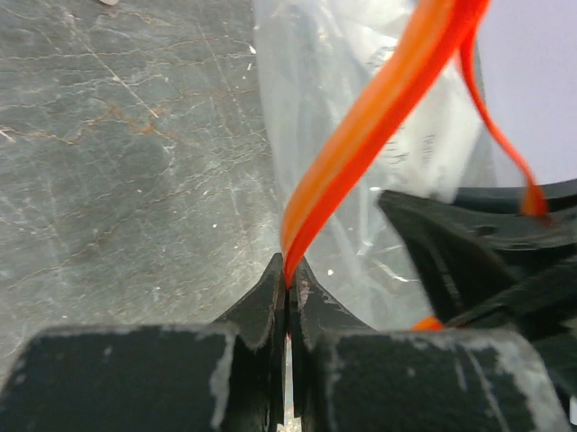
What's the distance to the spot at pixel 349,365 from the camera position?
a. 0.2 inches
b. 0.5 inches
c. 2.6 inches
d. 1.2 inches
d
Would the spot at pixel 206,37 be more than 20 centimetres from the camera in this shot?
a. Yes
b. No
a
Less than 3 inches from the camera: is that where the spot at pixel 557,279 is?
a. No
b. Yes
a
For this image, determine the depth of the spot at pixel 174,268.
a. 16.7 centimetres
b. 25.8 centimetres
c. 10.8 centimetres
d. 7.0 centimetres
b
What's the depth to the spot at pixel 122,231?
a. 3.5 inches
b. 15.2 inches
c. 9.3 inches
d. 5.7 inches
c
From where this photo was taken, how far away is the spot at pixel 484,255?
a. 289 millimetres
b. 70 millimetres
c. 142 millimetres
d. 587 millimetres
c
